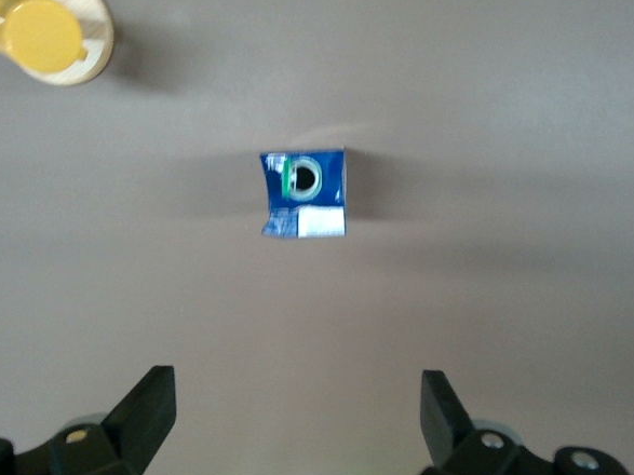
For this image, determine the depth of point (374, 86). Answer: 514 millimetres
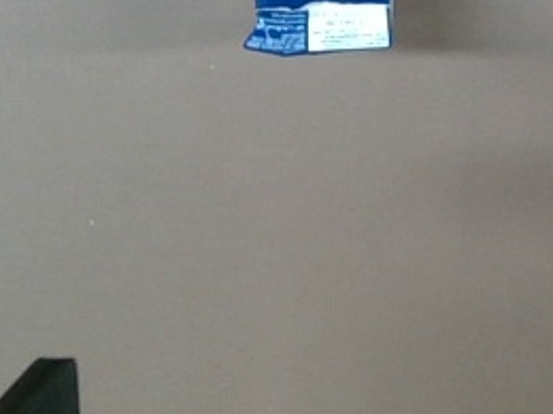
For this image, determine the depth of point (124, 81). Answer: 619 millimetres
